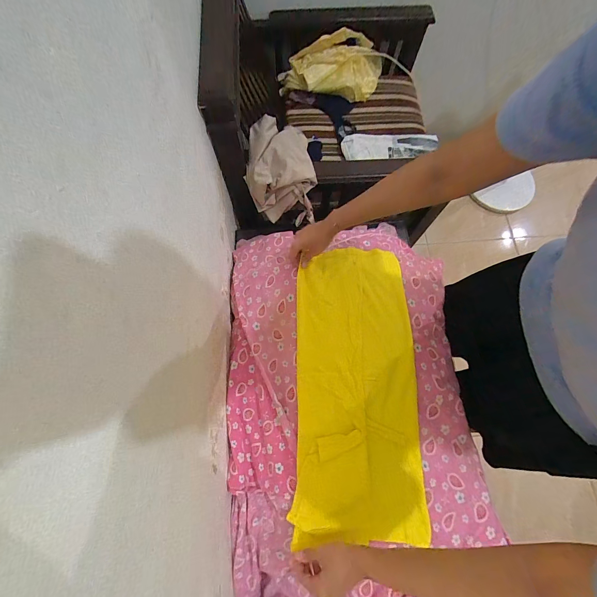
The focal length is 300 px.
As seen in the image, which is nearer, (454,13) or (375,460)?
(375,460)

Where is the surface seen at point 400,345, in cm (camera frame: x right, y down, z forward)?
(20.3, 9.3, 59.6)

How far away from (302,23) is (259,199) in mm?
576

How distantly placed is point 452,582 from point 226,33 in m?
1.233

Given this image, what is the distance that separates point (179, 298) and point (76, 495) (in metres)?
0.237

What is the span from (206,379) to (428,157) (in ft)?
1.563

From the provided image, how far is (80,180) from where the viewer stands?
8.18 inches

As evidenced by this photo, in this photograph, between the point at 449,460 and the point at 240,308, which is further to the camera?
the point at 240,308

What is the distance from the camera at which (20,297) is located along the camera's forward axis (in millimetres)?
157

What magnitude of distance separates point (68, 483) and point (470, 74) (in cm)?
166.4

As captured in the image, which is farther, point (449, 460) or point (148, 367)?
point (449, 460)

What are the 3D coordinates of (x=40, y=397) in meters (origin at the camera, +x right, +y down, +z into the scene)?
(-0.141, 0.054, 0.163)

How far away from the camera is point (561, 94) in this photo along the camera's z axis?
24.9cm

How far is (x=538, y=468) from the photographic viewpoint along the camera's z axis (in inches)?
22.35

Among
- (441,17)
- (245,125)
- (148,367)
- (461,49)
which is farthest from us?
(461,49)

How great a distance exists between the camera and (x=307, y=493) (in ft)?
1.667

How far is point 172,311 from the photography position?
36.2 centimetres

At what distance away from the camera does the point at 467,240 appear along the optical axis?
4.386 ft

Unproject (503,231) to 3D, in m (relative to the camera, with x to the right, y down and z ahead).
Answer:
(0.894, -0.292, 1.307)

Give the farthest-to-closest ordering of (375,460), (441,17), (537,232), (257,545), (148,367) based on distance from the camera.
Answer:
(537,232) → (441,17) → (257,545) → (375,460) → (148,367)

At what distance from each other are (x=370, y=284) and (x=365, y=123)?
67.1cm

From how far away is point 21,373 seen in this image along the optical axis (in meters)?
0.152

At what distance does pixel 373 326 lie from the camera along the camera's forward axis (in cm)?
59.8
